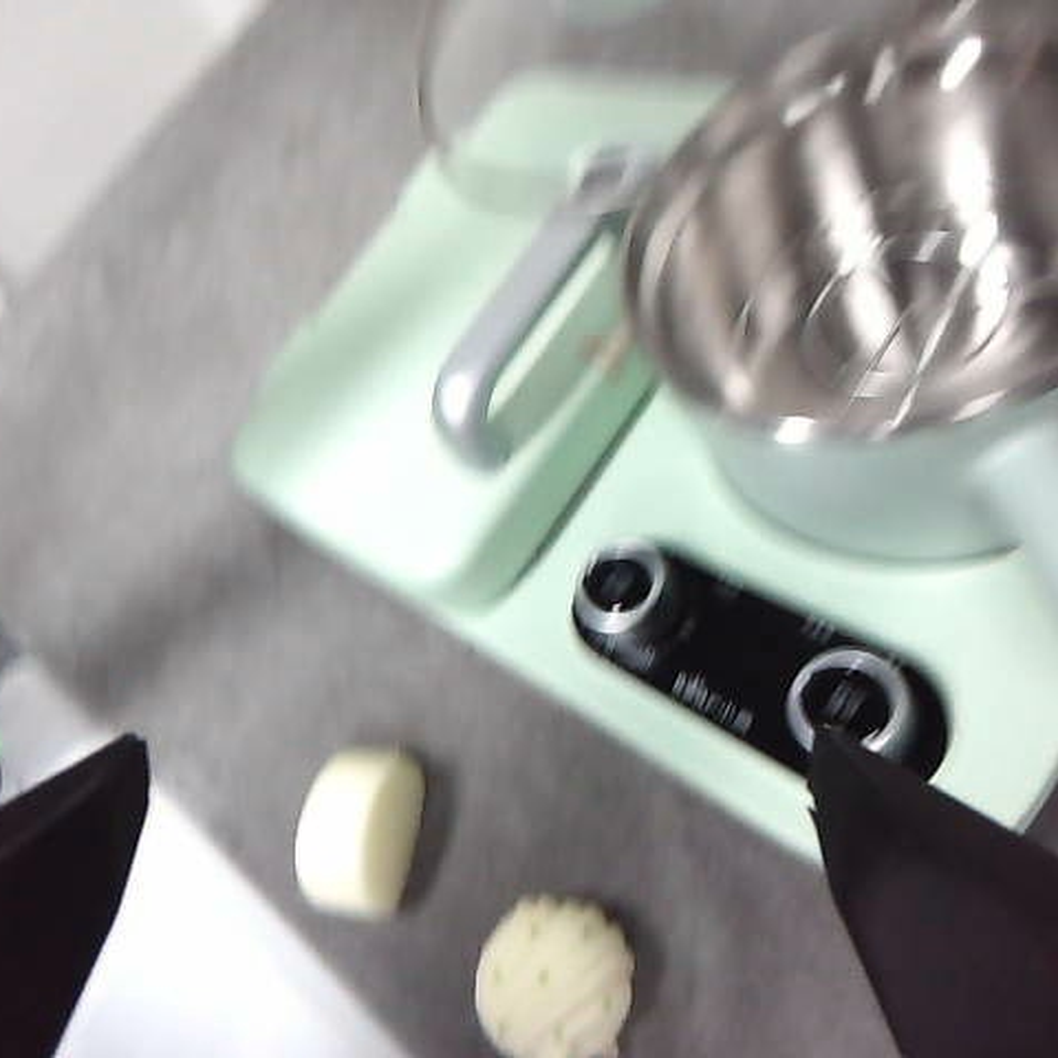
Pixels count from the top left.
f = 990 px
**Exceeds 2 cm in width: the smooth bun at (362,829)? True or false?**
True

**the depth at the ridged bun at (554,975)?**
34.0 cm

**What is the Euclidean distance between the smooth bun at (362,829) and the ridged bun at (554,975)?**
9.3 cm

